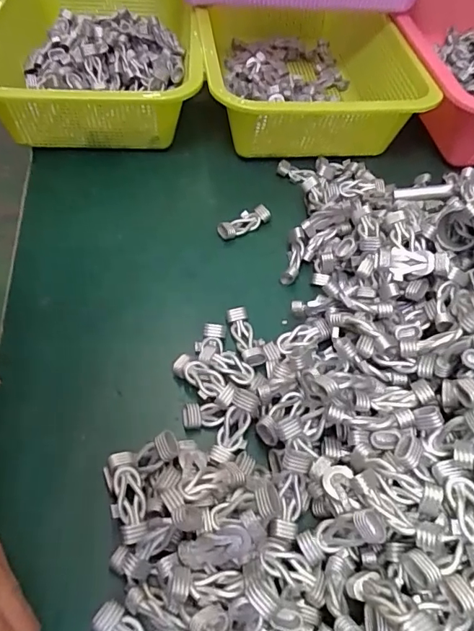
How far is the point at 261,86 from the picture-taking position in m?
0.453

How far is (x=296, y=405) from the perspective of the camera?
0.295 meters

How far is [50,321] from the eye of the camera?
33.3 centimetres

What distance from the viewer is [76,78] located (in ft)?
1.360

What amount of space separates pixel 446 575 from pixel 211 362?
0.162 m

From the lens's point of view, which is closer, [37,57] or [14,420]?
[14,420]

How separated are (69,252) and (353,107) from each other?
0.246 metres

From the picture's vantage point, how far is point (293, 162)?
1.426 ft

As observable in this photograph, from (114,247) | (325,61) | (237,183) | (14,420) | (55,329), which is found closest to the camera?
(14,420)

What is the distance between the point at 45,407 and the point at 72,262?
0.113 m

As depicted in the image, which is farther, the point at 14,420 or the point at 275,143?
the point at 275,143

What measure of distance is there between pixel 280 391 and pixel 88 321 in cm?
14.4

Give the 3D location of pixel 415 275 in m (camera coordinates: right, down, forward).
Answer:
(0.111, -0.025, 0.305)

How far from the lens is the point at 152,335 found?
13.20 inches

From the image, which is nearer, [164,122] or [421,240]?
[421,240]

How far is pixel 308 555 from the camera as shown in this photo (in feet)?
0.813

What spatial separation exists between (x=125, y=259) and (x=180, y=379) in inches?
4.33

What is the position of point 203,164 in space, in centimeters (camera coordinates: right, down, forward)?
(-3.0, -13.8, 43.2)

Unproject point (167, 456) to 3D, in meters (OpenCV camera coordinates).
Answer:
(-0.038, 0.077, 0.268)

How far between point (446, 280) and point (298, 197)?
0.160 metres

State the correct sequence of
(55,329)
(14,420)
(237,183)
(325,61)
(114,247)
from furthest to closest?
(325,61), (237,183), (114,247), (55,329), (14,420)

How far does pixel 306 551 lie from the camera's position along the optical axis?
0.248 meters

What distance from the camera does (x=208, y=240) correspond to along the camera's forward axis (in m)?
0.378
